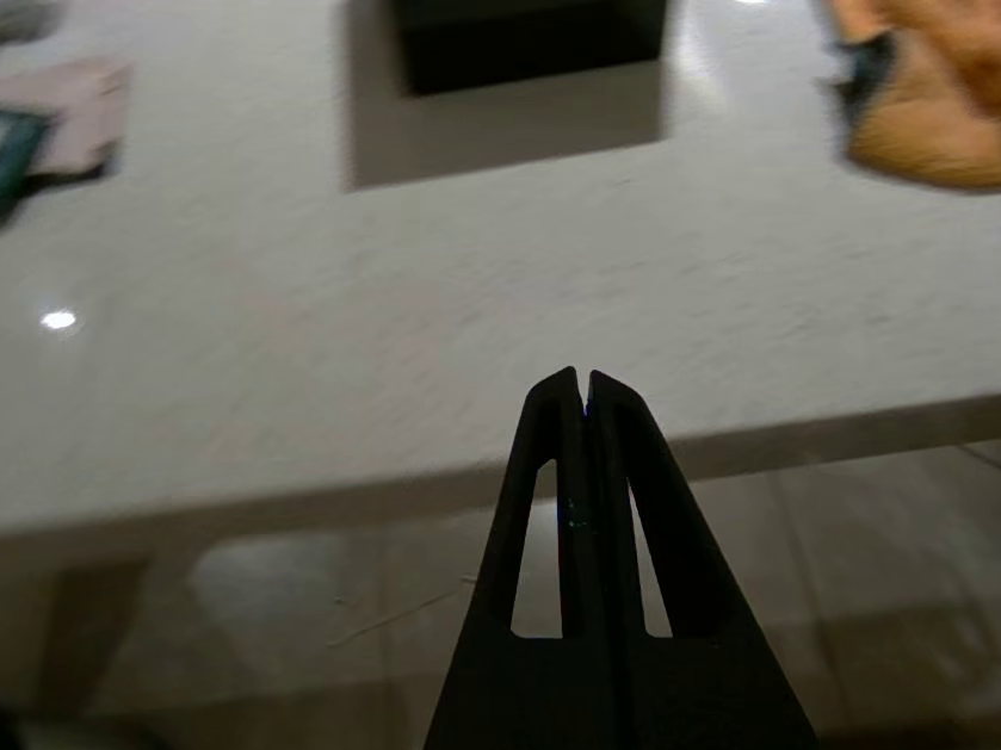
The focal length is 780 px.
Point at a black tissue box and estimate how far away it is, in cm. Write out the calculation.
Location: (475, 43)
Endpoints: (400, 47), (660, 47)
Size in the image = 660 - 400 = 260 px
Actual size: about 12.0 cm
Distance = focal length * actual size / size in the image = 780 * 12.0 / 260 = 36.0 cm
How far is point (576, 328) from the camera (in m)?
0.287
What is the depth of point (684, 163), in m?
0.327
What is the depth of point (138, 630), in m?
1.088
